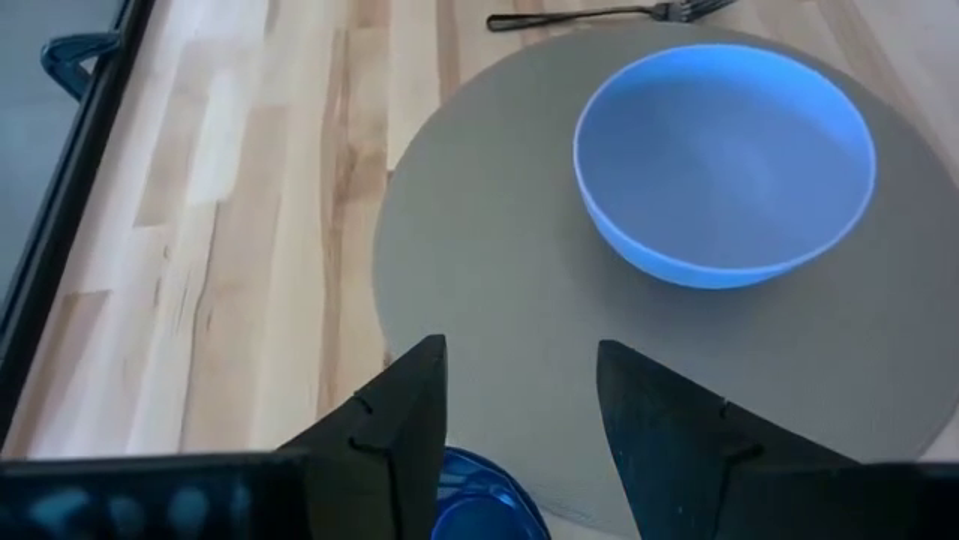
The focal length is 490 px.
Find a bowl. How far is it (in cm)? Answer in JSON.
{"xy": [724, 150], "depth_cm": 31.9}
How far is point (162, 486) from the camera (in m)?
0.035
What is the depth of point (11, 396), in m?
0.343
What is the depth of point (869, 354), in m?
0.270
